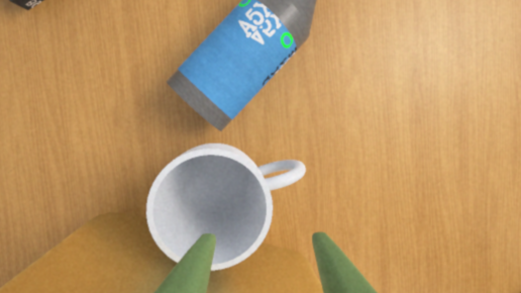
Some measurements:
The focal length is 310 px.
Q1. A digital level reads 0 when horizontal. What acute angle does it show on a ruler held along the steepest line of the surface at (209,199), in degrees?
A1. 0 degrees

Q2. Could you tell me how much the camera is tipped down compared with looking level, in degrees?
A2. 82 degrees

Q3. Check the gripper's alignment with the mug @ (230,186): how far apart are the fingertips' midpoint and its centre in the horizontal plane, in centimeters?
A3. 3.5 centimetres

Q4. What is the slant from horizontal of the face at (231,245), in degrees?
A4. 89 degrees

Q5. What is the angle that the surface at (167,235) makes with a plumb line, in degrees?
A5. 1 degree

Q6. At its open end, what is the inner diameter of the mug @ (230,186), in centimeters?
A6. 8.1 centimetres

